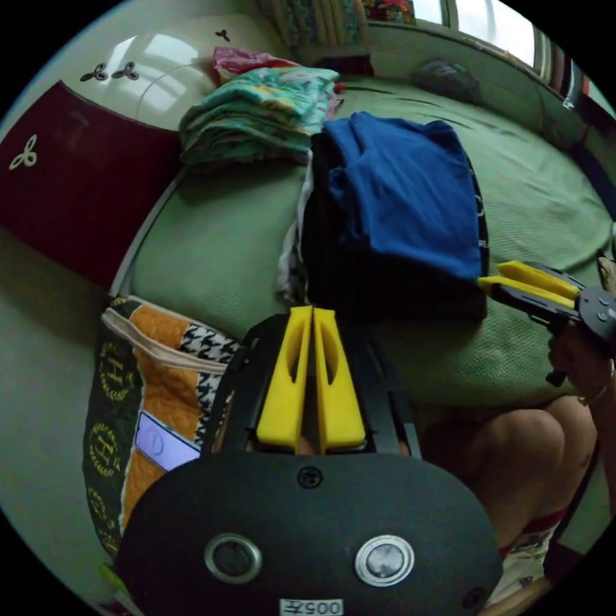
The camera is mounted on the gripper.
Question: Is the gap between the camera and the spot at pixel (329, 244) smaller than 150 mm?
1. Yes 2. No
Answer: 2.

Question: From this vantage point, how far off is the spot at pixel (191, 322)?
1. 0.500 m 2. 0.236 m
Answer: 1.

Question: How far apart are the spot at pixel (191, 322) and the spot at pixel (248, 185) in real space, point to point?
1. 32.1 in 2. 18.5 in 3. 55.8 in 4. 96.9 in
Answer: 2.

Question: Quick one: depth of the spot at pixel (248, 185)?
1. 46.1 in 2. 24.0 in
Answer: 2.

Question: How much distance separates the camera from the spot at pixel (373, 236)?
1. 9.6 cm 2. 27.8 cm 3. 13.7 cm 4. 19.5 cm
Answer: 2.

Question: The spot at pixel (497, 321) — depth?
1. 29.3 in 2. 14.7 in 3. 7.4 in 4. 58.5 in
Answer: 2.

